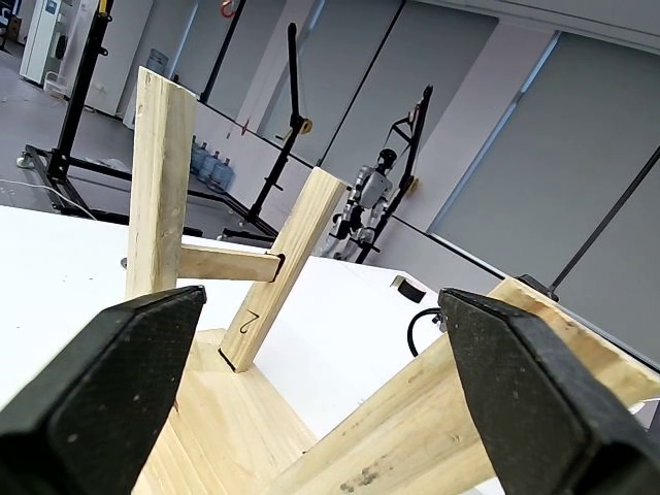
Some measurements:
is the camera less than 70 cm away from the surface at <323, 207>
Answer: Yes.
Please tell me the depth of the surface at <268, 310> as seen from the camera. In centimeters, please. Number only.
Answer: 33.1
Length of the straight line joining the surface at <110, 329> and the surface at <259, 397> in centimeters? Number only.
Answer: 30.2
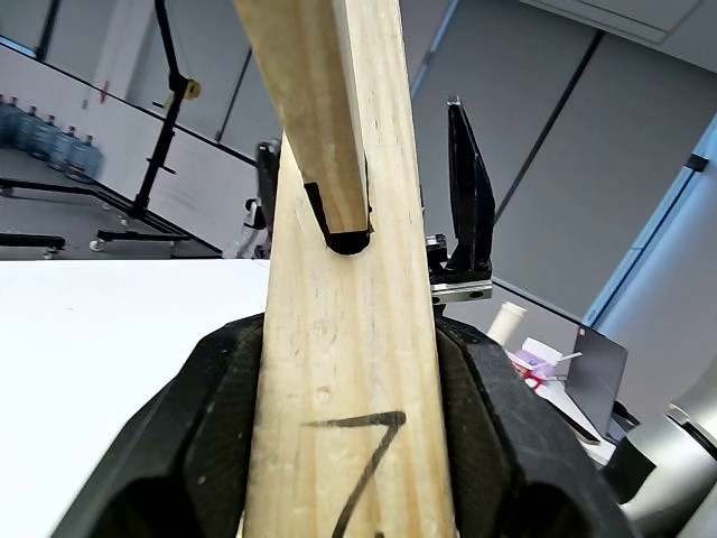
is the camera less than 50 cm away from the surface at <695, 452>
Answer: Yes.
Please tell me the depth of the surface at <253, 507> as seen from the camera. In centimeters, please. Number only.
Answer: 6.6
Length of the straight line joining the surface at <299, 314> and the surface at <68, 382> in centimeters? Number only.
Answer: 35.6
